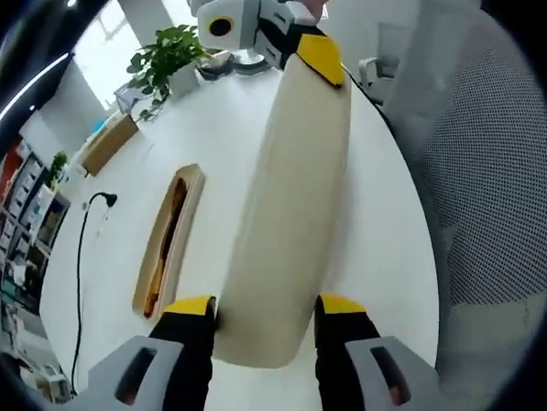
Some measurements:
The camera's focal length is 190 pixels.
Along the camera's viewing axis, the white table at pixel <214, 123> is 411 millimeters out.
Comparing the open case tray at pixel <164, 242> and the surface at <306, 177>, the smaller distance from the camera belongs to the surface at <306, 177>.
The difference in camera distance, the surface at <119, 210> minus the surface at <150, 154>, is -99 millimeters.
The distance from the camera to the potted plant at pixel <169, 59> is 570 millimeters.
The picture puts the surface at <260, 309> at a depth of 89 millimeters.
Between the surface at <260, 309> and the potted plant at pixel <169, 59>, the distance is 950 millimeters.
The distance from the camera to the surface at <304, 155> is 105 millimeters.
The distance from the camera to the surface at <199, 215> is 255 millimeters.
